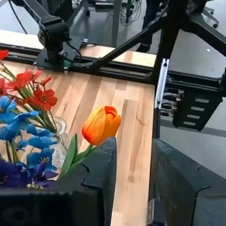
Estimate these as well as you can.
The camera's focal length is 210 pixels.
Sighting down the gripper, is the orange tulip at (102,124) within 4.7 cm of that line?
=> Yes.
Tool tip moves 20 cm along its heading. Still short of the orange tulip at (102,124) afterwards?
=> No.
